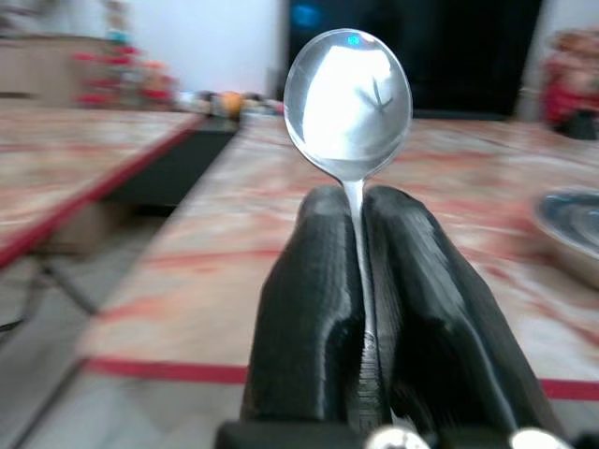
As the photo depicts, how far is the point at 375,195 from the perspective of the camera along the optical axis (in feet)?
0.31

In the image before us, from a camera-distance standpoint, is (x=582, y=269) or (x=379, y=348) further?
(x=582, y=269)

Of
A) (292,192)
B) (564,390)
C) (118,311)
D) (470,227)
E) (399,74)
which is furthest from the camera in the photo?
(292,192)

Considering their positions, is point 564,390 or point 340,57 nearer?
point 340,57

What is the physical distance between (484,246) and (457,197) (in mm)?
138

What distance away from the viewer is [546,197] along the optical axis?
384 millimetres

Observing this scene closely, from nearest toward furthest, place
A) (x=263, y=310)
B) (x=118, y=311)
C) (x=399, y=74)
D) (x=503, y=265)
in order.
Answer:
(x=263, y=310), (x=399, y=74), (x=118, y=311), (x=503, y=265)

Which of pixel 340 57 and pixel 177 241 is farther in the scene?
pixel 177 241

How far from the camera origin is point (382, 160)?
116mm

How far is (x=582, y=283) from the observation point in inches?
12.80

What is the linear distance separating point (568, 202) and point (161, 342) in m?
0.41

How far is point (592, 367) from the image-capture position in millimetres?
245

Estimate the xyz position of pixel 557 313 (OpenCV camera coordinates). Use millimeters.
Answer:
(199, 71, 290)

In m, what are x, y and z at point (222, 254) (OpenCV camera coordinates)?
(-0.074, 0.032, 0.366)

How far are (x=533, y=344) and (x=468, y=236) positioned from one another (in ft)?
0.53

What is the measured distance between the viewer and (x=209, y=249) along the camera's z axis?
375mm

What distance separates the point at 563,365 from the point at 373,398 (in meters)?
0.24

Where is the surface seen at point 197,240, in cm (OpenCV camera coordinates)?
(-10.4, 2.0, 39.0)

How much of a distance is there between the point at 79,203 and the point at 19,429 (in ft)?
2.60

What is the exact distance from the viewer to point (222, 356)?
250 mm

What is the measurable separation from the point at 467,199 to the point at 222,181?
0.34 metres

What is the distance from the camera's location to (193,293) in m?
0.31

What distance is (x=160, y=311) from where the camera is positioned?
0.29m
